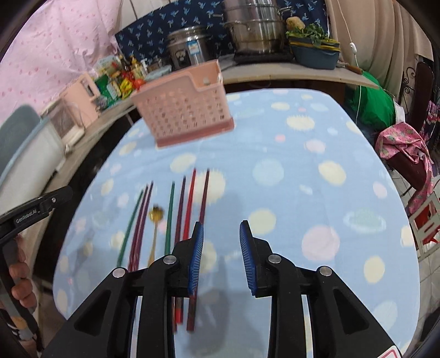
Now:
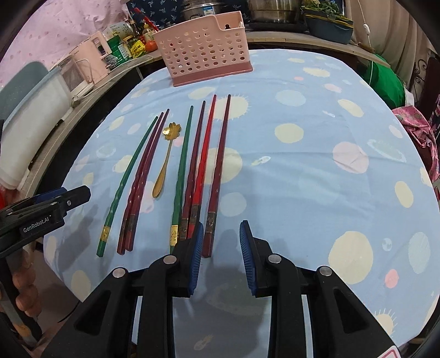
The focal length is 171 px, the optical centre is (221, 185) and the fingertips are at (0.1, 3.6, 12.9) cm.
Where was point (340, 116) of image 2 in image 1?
[318, 192]
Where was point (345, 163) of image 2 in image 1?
[314, 253]
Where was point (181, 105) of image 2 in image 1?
[164, 179]
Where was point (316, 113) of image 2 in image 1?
[292, 192]
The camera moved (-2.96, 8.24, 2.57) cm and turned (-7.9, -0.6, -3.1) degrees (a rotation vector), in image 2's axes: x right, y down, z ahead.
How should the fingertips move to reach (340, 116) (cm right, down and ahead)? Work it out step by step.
In image 1: (318, 192)
Lens distortion: too large to triangulate
Depth by eye ≈ 18.1 cm
Right of the camera ≈ 16.7 cm
Down from the camera ≈ -9.6 cm
From the fingertips = (right, down, depth) − fingertips = (16.7, -9.6, 18.1) − (0.1, 3.6, 12.9) = (16.6, -13.2, 5.2) cm
Would closing now pinch that exact spot? no
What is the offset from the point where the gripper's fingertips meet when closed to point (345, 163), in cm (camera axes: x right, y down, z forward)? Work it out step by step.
In image 1: (314, 253)
Lens distortion: too large to triangulate
Depth by eye ≈ 14.5 cm
Right of the camera ≈ 13.3 cm
Down from the camera ≈ -2.2 cm
From the fingertips = (right, down, depth) − fingertips = (13.3, -2.2, 14.5) − (0.1, 3.6, 12.9) = (13.2, -5.8, 1.6) cm
Would closing now pinch that exact spot? no
